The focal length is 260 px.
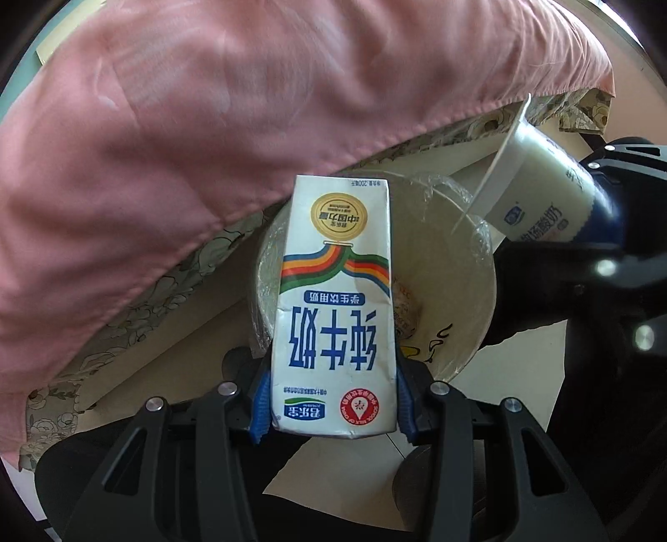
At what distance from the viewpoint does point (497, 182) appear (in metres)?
0.072

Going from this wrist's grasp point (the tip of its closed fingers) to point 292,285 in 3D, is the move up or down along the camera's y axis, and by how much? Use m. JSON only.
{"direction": "up", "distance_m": 0.031}

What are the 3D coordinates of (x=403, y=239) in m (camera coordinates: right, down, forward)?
(0.097, -0.055, 0.354)

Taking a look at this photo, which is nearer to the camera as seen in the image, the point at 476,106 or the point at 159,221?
the point at 159,221

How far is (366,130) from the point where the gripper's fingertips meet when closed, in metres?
0.127

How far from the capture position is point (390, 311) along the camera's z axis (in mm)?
101

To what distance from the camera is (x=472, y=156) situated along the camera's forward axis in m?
0.528

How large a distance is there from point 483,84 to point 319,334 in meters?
0.219

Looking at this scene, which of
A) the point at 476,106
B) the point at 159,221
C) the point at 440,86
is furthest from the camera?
the point at 476,106

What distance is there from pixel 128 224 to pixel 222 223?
2.23 inches

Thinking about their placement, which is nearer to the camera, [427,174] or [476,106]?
[476,106]

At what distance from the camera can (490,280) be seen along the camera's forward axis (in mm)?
231

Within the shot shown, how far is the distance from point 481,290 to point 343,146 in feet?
0.671

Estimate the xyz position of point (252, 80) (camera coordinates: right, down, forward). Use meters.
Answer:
(-0.034, -0.081, 0.077)

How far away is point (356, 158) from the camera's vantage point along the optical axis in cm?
15.1

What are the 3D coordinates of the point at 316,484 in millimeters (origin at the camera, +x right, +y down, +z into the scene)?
(-43, 454, 422)

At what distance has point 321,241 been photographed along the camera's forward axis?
0.365 ft

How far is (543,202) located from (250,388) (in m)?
0.125

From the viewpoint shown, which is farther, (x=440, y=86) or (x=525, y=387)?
(x=525, y=387)

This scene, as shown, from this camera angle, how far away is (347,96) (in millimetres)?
109

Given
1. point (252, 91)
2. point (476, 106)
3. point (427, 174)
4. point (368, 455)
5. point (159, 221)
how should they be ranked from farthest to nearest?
point (368, 455), point (427, 174), point (476, 106), point (159, 221), point (252, 91)

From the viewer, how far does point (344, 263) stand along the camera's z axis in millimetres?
108

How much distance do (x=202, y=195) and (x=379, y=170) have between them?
0.674ft

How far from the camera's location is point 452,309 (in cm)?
30.3

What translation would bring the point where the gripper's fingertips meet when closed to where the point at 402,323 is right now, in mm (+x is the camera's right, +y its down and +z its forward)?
(129, 55, 346)

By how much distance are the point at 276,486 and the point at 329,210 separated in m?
0.602

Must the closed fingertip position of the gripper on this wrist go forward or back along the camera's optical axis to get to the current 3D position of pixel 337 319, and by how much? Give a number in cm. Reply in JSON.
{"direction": "back", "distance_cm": 3.0}
